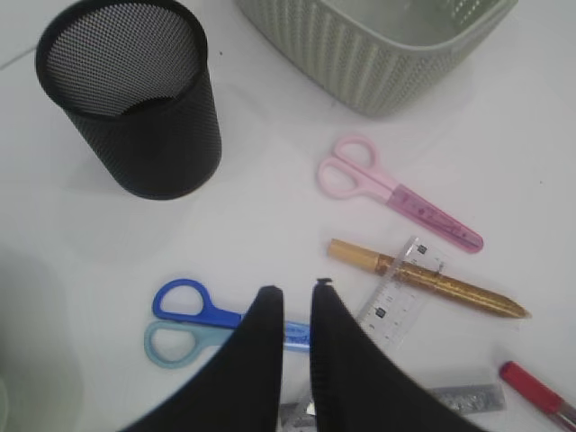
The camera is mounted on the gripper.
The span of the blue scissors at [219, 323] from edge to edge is 42 mm.
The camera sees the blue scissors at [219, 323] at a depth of 261 mm.
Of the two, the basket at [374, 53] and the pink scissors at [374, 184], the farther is the pink scissors.
